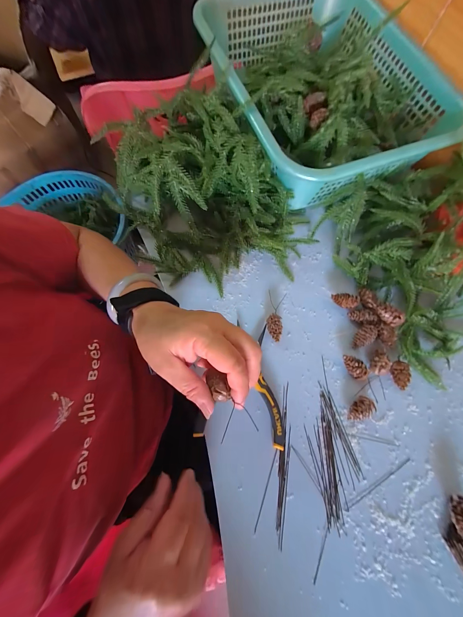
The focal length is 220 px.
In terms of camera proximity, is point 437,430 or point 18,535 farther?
point 437,430

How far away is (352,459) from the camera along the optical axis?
27.1 centimetres

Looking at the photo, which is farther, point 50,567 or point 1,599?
point 50,567

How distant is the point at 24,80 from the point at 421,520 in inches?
59.28

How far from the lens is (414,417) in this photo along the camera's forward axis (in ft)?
0.94

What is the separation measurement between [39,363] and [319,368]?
31.1 centimetres

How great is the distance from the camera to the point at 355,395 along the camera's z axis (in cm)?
29.1

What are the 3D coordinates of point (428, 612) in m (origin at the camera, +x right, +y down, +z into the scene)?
(0.197, 0.303, 0.225)

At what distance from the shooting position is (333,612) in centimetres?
22.4

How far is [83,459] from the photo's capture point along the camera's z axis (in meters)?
0.23

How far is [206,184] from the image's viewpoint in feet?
0.93

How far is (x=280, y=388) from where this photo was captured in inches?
11.69

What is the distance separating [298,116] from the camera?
31.4cm

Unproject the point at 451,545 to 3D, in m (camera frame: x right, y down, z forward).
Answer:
(0.233, 0.250, 0.238)

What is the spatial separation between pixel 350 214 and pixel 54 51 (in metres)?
1.07

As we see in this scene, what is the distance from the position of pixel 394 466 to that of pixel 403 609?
0.405 ft

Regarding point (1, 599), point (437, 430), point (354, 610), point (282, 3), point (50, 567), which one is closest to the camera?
point (1, 599)

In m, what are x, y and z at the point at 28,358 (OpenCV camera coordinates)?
(-0.179, 0.045, 0.199)

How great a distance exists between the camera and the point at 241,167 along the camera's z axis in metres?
0.28

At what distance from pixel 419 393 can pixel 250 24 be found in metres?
0.65

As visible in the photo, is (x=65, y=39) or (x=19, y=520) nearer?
(x=19, y=520)

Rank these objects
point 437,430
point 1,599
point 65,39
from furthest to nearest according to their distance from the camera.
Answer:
point 65,39 → point 437,430 → point 1,599

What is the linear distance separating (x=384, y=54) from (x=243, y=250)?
0.40 meters
